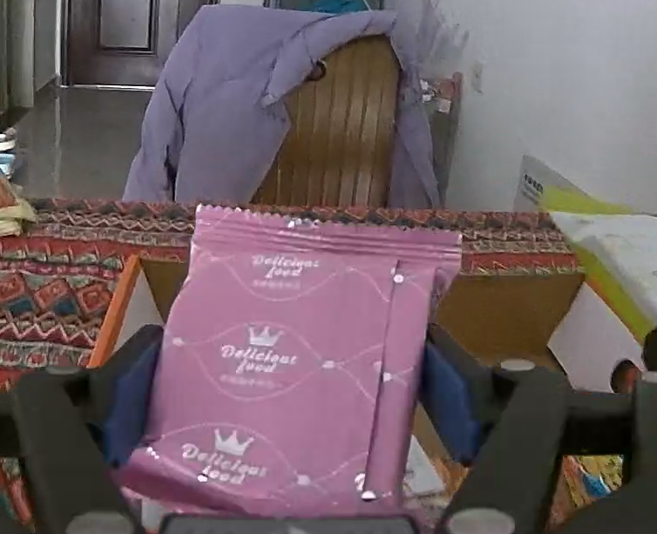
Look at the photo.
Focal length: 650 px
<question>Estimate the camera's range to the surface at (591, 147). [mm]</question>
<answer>~1380 mm.</answer>
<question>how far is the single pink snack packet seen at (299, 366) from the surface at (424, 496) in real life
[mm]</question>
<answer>~199 mm.</answer>
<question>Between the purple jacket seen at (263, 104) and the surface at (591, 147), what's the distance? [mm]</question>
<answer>~748 mm.</answer>
